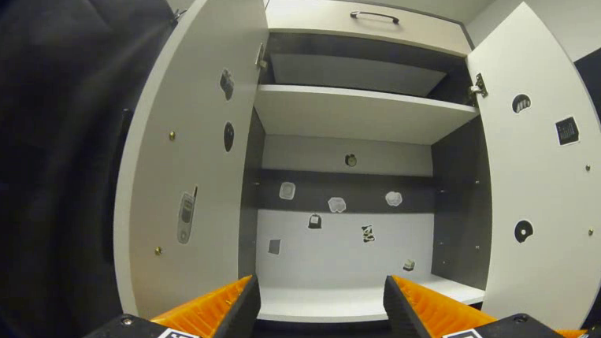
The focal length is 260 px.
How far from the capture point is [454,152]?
1.736 ft

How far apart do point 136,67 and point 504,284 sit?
1081mm

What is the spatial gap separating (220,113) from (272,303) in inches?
14.81

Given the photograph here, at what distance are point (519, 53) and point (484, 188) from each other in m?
0.311

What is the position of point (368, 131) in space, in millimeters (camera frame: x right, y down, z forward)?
(167, -107, 601)

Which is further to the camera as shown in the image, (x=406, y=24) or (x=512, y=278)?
(x=406, y=24)

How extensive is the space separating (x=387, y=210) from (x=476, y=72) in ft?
1.470

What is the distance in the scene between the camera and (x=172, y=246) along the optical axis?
17.0 centimetres

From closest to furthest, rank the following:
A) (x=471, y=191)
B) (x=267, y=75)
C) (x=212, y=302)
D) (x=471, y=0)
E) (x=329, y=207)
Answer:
(x=212, y=302), (x=471, y=191), (x=267, y=75), (x=329, y=207), (x=471, y=0)

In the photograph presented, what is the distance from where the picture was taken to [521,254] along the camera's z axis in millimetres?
266

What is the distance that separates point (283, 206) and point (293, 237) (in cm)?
9.1

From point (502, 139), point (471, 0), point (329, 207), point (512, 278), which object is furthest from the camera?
point (471, 0)

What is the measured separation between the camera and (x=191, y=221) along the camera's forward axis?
20.9cm

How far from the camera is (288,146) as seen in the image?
2.141 feet

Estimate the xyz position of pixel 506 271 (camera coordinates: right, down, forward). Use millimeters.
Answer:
(349, 203, 289)

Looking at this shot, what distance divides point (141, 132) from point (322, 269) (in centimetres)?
57.6

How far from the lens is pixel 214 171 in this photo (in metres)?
0.266

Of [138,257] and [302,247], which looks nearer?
[138,257]

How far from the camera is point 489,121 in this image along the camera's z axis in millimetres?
384

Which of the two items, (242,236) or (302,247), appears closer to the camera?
(242,236)

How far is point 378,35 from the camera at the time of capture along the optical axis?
1.497 feet

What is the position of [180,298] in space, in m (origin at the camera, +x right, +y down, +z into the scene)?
(-0.103, 0.121, 0.168)

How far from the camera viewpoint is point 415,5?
128.1 centimetres
